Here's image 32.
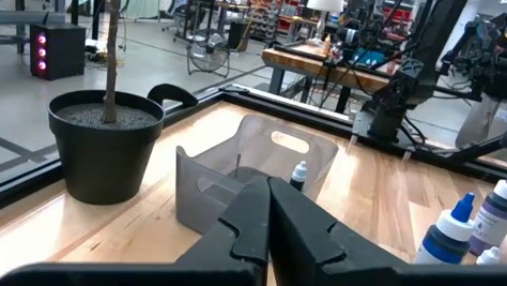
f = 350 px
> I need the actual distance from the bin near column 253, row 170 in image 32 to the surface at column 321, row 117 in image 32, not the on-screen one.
0.321 m.
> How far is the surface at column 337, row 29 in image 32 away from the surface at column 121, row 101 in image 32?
1.279 m.
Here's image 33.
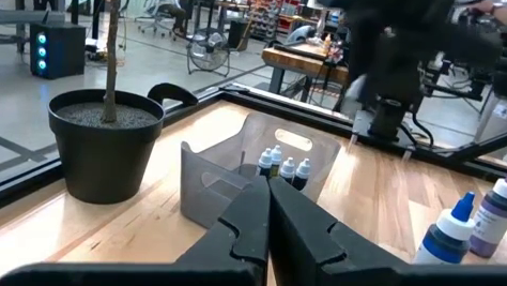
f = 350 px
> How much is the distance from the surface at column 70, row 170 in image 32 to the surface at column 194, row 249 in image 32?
0.340 m.
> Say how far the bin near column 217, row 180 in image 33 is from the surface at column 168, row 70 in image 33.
3.246 m.
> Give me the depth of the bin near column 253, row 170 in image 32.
0.533 m.
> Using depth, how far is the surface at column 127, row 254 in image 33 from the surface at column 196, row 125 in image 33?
0.344 m.
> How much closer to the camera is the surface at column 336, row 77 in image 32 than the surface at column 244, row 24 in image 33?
2.833 m.
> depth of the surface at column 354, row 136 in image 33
0.716 m.
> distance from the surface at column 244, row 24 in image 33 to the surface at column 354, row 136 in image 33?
3.818 m.
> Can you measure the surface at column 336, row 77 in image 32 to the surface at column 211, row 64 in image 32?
2.767 m.
